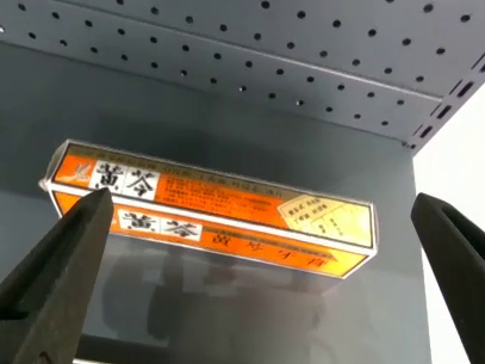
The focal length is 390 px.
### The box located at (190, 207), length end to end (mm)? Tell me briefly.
My estimate is 193 mm.

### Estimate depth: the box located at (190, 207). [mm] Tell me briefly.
The camera is 221 mm from the box located at (190, 207).

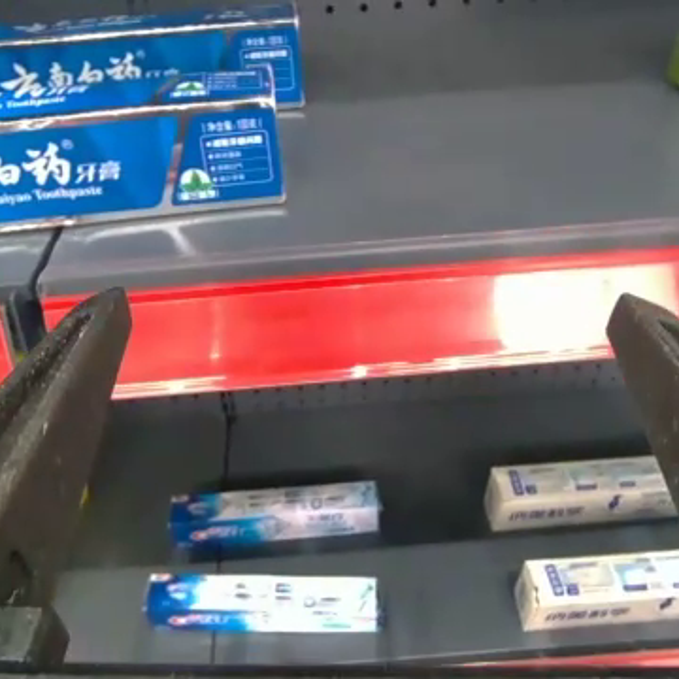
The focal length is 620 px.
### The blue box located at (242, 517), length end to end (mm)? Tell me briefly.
My estimate is 210 mm.

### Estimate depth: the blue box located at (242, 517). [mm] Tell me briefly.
The camera is 611 mm from the blue box located at (242, 517).

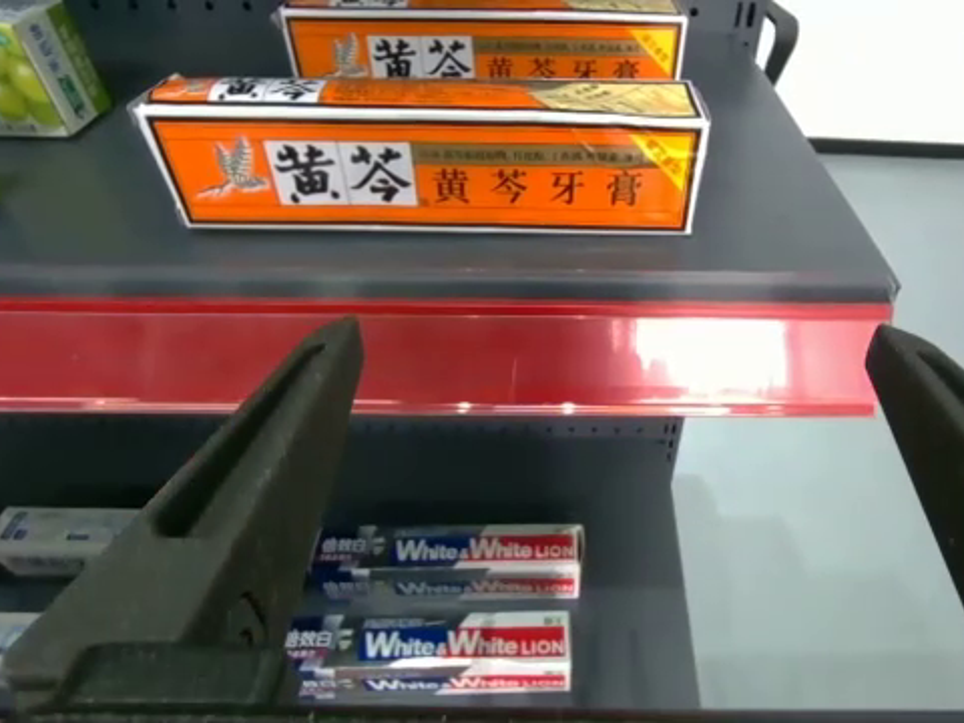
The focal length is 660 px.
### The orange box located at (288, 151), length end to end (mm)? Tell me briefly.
My estimate is 194 mm.

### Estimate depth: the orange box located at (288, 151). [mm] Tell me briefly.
The camera is 231 mm from the orange box located at (288, 151).

